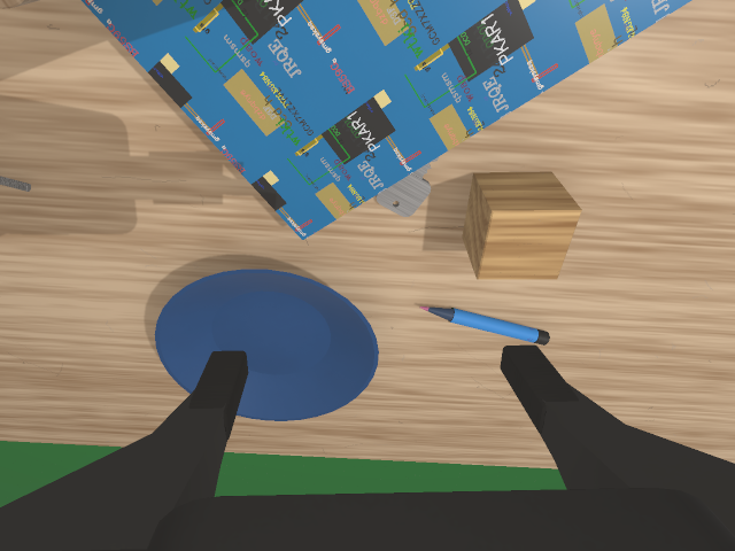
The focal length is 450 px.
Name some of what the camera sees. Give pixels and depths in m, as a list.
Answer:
- block (518, 225): 0.235 m
- key (407, 193): 0.267 m
- plate (279, 338): 0.337 m
- pen (490, 325): 0.327 m

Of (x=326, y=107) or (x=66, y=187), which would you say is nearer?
(x=326, y=107)

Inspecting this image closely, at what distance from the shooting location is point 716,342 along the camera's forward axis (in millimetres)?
358

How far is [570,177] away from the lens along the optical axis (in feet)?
0.880

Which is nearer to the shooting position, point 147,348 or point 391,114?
point 391,114

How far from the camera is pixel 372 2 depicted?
0.187 meters

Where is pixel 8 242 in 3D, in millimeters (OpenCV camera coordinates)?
(-235, -21, 280)

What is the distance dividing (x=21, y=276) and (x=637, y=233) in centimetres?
40.7

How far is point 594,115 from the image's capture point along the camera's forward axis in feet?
0.809

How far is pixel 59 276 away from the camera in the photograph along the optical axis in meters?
0.298

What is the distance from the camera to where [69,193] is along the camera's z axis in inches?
10.26

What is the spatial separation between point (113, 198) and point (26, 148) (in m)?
0.050

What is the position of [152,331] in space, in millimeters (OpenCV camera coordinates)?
(-165, 42, 334)

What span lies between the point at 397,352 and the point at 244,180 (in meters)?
0.178

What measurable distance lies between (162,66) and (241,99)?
1.45 inches

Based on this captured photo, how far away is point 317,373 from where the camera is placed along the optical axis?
358 millimetres

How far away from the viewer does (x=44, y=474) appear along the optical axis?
206.6 cm
